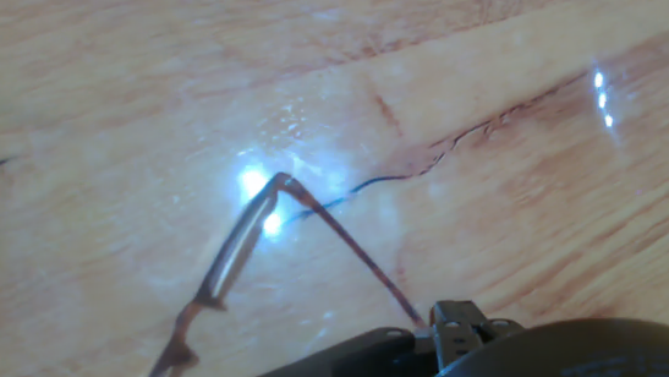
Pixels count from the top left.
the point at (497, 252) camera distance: 23 cm
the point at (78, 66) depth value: 23 cm
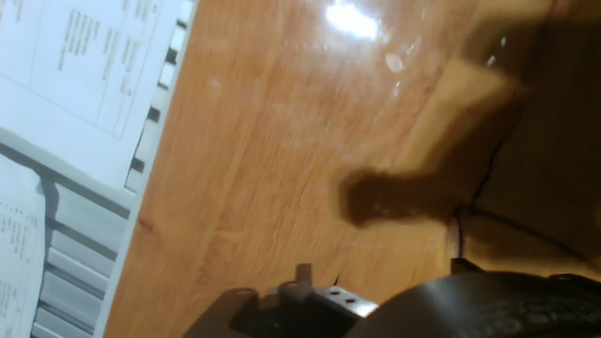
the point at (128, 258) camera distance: 36 cm
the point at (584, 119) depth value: 26 cm
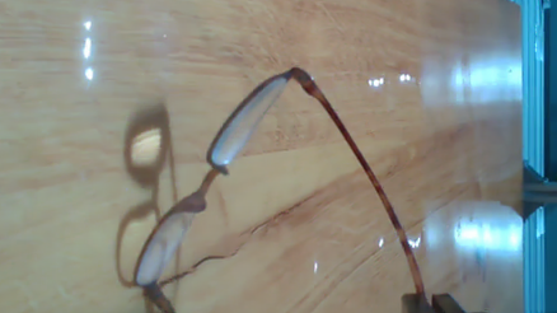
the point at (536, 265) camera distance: 98 cm
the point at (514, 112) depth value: 85 cm
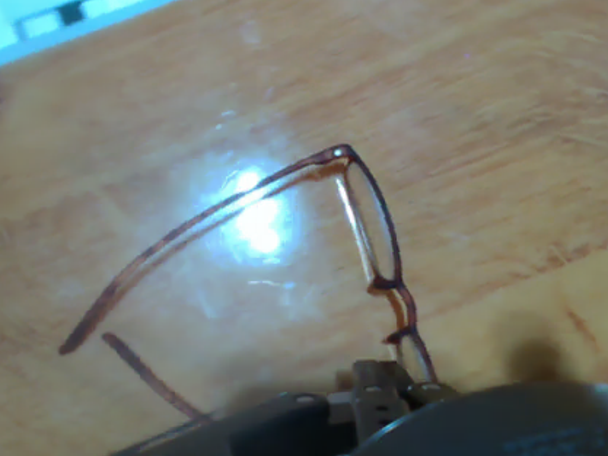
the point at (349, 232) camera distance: 27 cm
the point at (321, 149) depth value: 27 cm
